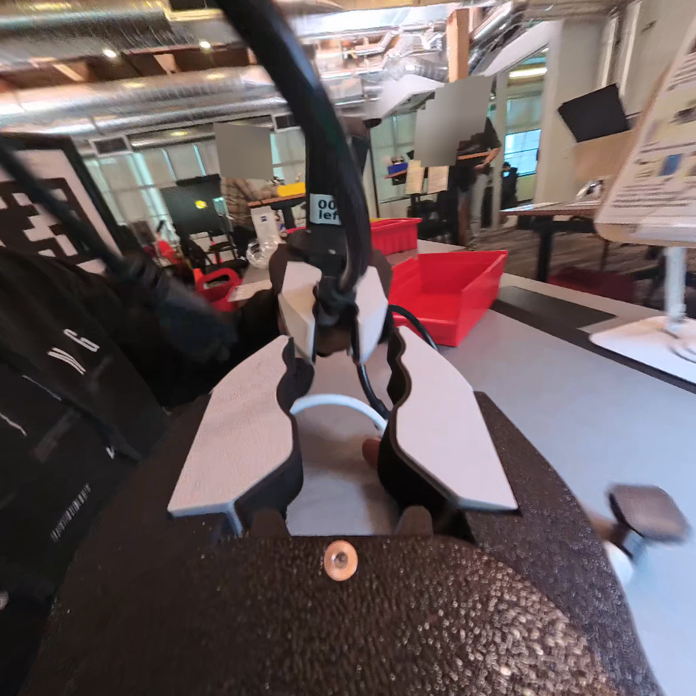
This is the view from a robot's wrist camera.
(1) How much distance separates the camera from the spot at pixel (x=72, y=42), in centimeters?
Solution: Around 264.0 centimeters.
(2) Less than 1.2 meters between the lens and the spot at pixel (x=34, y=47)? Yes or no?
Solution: No.
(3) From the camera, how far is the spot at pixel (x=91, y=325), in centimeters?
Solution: Around 34.5 centimeters.
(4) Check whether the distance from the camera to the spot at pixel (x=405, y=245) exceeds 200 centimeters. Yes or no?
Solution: No.
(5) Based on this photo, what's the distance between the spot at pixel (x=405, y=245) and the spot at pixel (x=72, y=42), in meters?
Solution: Around 3.922 meters.
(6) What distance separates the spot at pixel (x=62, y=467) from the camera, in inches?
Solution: Around 9.6 inches.
